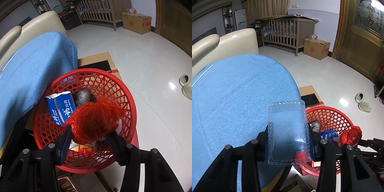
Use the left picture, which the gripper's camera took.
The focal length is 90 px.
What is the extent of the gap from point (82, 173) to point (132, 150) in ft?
0.39

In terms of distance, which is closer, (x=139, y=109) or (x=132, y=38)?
(x=139, y=109)

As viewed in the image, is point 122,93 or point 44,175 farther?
point 122,93

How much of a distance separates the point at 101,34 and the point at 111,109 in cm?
177.2

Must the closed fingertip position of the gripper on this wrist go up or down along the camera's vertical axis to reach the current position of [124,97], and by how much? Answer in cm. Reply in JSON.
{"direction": "up", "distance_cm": 4.5}

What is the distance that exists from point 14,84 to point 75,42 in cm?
156.5

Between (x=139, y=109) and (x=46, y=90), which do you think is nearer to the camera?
(x=46, y=90)

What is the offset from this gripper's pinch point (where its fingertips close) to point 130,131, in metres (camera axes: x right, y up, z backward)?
(0.070, -0.013, -0.021)

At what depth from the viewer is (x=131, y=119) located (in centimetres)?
15.5

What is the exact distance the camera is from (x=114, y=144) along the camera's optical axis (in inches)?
3.36

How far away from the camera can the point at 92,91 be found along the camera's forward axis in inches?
11.23

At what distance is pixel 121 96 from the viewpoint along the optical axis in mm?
203

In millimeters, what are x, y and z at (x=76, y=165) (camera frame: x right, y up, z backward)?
(-38, -142, -142)

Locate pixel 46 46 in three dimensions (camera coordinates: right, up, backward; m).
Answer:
(-0.188, 0.202, -0.281)

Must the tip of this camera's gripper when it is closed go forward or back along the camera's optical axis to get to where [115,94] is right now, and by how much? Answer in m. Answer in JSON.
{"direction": "forward", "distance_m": 0.105}

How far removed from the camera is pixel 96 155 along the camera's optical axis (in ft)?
0.61

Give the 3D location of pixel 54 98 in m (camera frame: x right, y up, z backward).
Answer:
(-0.101, -0.006, -0.209)

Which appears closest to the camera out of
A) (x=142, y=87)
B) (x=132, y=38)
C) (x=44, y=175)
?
(x=44, y=175)

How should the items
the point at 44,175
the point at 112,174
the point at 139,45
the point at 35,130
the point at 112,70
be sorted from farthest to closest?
the point at 139,45
the point at 112,174
the point at 112,70
the point at 35,130
the point at 44,175

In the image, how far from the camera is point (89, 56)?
17.55 inches

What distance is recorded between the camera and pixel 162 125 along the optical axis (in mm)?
586

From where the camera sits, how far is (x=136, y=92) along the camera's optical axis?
775mm

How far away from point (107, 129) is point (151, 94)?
0.82 m

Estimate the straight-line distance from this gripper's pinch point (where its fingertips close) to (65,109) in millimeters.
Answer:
132

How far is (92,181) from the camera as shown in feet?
1.32

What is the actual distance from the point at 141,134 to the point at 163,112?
0.978 ft

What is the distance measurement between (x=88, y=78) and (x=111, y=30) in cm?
180.6
